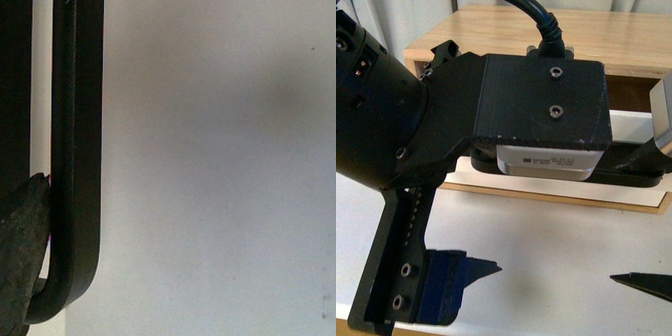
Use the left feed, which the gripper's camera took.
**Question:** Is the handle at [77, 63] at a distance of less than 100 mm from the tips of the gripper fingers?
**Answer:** yes

